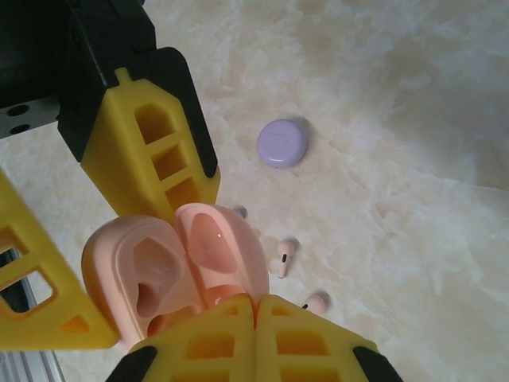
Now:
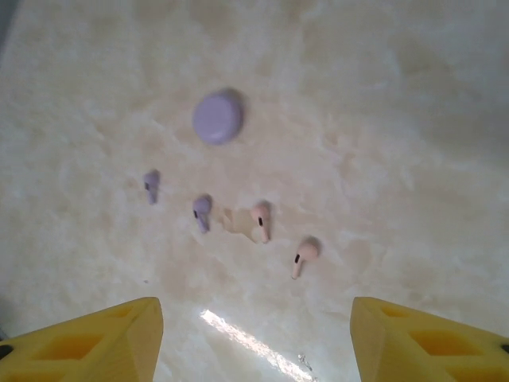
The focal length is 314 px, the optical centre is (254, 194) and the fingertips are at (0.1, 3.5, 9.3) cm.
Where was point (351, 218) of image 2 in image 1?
[368, 292]
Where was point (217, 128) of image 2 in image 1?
[279, 153]
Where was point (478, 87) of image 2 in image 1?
out of view
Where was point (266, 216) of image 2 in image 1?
[291, 254]
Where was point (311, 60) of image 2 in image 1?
[393, 127]
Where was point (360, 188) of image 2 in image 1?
[390, 268]
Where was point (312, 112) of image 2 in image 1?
[372, 177]
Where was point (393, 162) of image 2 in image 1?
[431, 260]
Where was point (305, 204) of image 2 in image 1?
[331, 259]
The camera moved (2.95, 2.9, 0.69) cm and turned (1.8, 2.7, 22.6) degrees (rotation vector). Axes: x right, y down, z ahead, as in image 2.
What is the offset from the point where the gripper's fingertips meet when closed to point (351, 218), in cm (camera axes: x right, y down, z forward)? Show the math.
Same point in image 1: (368, 292)
Lens distortion: small
Corrected for the turn = (368, 292) rotated by (-1.8, -2.7, -22.6) degrees = (383, 253)
Disparity in y = 253 - 218 = 35 px
Pixels from centre = 253 - 194 = 59 px
Depth = (focal length * move down - pixels from centre * move ahead) / disparity = (314 * 2.9 - 59 * 0.69) / 35 = (910.6 - 40.71) / 35 = 869.89 / 35 = 24.9 cm
Right of the camera = (x - centre x) * depth / focal length = (351 - 254) * 24.9 / 314 = 7.7 cm
Down from the camera = (y - centre y) * depth / focal length = (218 - 194) * 24.9 / 314 = 1.9 cm
From the fingertips = (right, down, depth) - fingertips = (7.7, 1.9, 24.9) - (0.1, 3.5, 9.3) = (7.6, -1.6, 15.6) cm
Would closing now pinch that exact spot? no
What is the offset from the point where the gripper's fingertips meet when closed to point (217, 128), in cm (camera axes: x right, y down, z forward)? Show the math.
Same point in image 1: (279, 153)
Lens distortion: small
Corrected for the turn = (279, 153) rotated by (-1.8, -2.7, -22.6) degrees = (249, 159)
Disparity in x = 249 - 217 = 32 px
Pixels from centre = 249 - 254 = -5 px
Depth = (focal length * move right - pixels from centre * move ahead) / disparity = (314 * 2.95 - (-5) * 0.69) / 32 = (926.3 - (-3.45)) / 32 = 929.75 / 32 = 29.1 cm
Right of the camera = (x - centre x) * depth / focal length = (217 - 254) * 29.1 / 314 = -3.4 cm
Down from the camera = (y - centre y) * depth / focal length = (128 - 194) * 29.1 / 314 = -6.1 cm
From the fingertips = (right, down, depth) - fingertips = (-3.4, -6.1, 29.1) - (0.1, 3.5, 9.3) = (-3.5, -9.6, 19.8) cm
Would closing now pinch that exact spot? no
